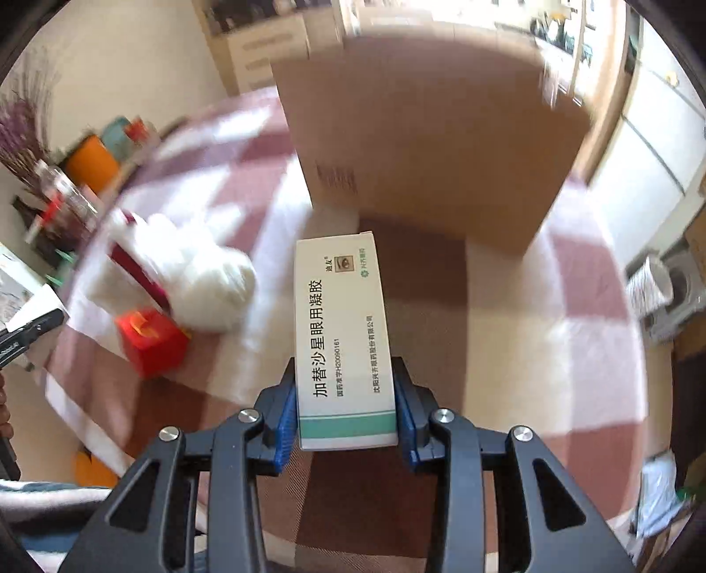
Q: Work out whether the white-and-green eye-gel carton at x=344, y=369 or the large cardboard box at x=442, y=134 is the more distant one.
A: The large cardboard box.
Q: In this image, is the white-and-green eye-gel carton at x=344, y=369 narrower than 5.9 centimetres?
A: Yes.
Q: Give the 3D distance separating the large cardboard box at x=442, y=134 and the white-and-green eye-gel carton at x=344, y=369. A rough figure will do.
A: Roughly 17 centimetres.
